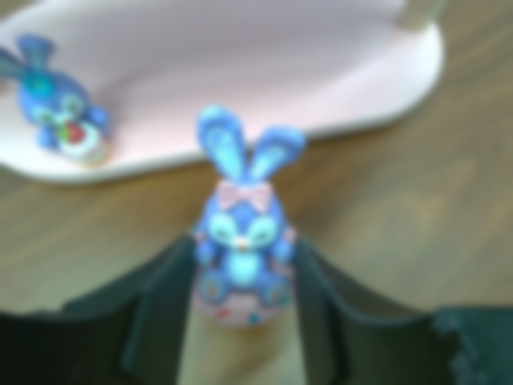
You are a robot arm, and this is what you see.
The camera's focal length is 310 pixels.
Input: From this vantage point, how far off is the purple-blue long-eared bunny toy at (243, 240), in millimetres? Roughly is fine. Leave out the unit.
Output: 131
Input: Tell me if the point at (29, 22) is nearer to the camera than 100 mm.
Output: Nope.
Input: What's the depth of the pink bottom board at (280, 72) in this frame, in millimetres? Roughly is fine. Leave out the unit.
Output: 254
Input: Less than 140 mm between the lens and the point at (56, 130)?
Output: Nope.
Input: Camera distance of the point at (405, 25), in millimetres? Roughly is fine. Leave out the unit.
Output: 274
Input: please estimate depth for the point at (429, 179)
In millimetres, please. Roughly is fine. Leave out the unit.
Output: 258
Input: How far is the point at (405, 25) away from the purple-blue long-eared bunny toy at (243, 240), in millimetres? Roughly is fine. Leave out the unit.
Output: 260
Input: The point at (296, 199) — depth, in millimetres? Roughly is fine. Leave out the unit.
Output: 246
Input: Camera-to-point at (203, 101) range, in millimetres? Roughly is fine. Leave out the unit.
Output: 241
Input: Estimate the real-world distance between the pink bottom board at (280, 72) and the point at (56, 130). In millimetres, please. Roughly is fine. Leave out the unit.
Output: 168
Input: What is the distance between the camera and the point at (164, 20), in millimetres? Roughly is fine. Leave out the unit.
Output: 269
